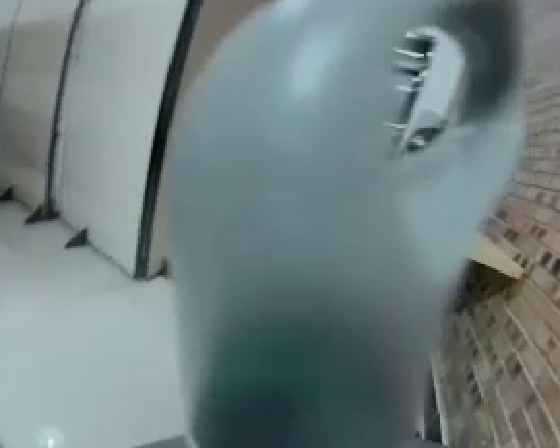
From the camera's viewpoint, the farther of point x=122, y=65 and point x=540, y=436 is point x=122, y=65.
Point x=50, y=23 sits 1.52 m from the camera.
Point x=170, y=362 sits 1.04 m from the camera.
